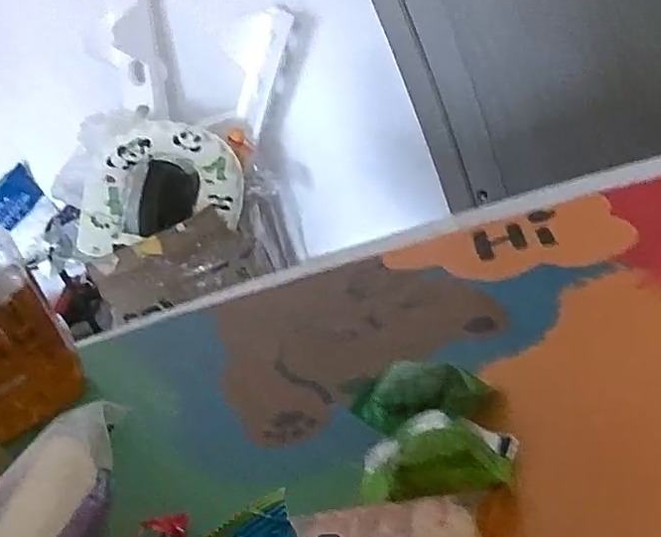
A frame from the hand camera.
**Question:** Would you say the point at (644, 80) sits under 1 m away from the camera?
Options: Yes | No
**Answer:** No

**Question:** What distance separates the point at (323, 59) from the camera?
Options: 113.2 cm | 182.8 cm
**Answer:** 182.8 cm

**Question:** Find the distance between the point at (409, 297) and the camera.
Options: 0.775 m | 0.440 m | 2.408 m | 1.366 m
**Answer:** 0.440 m

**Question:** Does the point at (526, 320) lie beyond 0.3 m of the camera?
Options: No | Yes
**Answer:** Yes

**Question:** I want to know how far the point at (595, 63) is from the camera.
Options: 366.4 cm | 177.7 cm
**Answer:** 177.7 cm

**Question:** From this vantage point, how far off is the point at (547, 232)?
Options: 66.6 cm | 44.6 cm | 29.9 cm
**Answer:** 44.6 cm

